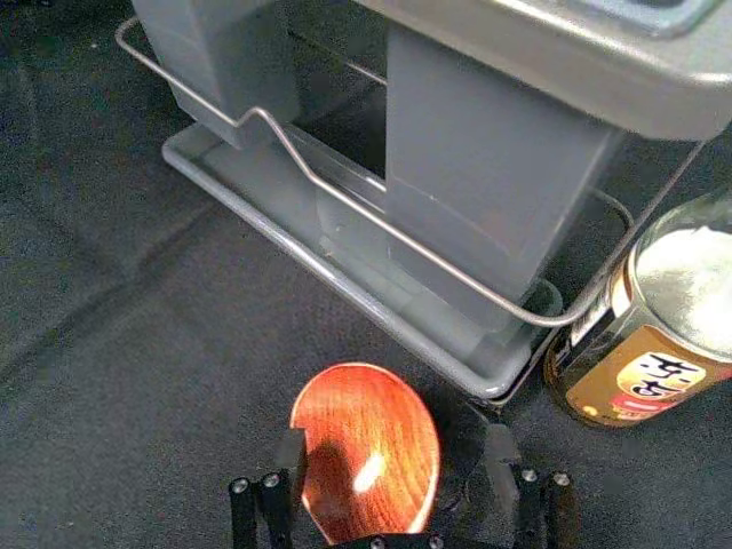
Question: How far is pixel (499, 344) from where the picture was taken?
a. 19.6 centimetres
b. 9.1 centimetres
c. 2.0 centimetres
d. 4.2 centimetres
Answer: a

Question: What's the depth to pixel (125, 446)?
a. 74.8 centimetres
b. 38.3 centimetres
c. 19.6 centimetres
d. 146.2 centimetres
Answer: c

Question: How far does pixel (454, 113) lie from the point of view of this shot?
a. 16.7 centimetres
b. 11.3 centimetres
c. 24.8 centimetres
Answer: b

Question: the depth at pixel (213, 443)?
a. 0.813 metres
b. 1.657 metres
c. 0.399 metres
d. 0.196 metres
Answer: d

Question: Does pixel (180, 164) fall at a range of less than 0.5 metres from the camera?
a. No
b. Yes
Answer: b

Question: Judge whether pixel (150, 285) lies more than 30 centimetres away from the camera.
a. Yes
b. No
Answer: b

